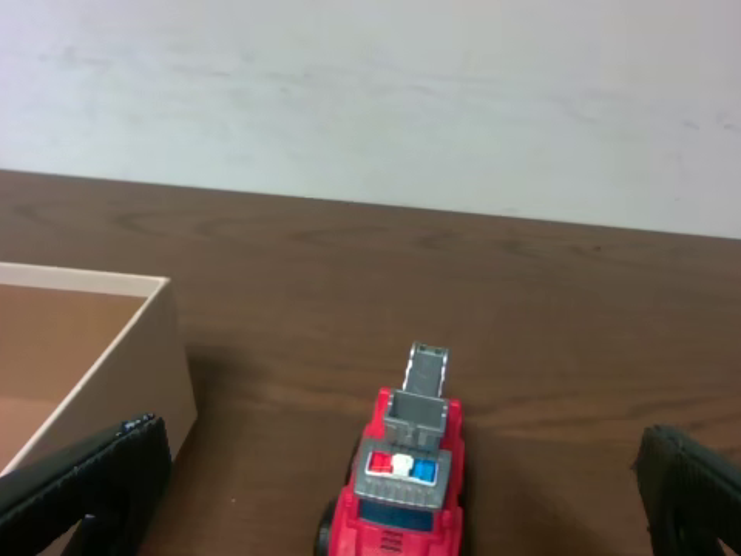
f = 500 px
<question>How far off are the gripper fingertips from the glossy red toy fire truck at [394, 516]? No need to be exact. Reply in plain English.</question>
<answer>The glossy red toy fire truck at [394, 516] is located 0.13 m from the end effector's fingertips.</answer>
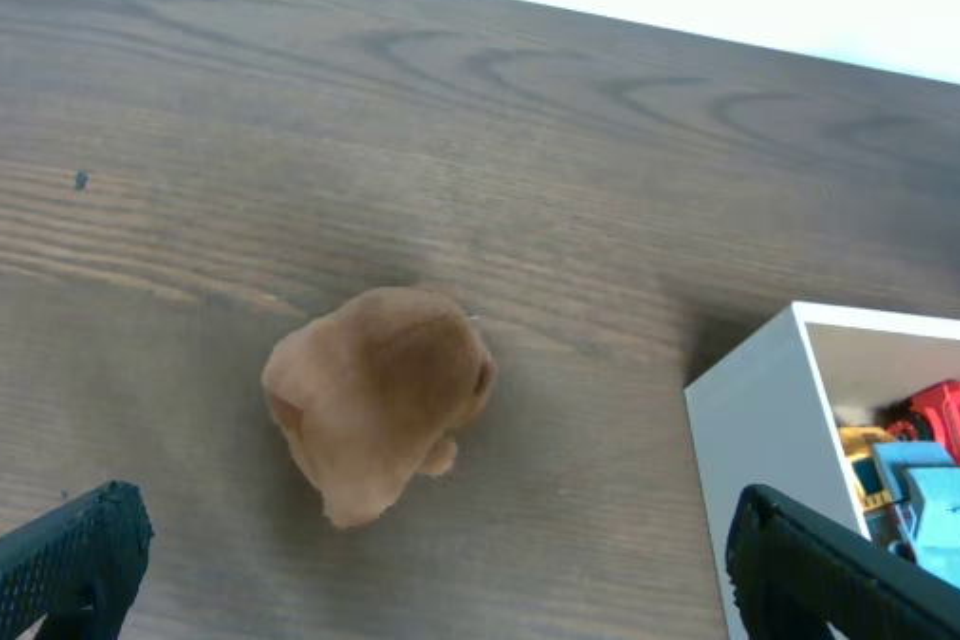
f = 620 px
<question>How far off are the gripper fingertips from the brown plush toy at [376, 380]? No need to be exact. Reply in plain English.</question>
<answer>The brown plush toy at [376, 380] is located 0.16 m from the end effector's fingertips.</answer>
